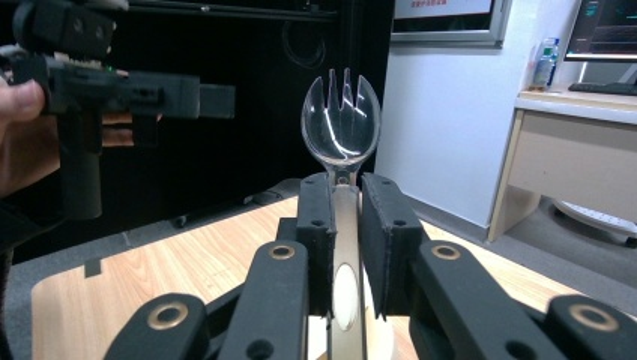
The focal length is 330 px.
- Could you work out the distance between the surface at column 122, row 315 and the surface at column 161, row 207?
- 126.4 centimetres
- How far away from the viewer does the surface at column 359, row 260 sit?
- 8.9 centimetres
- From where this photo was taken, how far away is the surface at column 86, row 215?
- 27.8 centimetres
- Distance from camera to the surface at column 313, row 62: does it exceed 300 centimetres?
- No
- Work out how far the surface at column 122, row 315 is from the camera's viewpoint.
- 42.2 centimetres
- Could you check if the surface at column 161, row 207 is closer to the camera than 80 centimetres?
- No
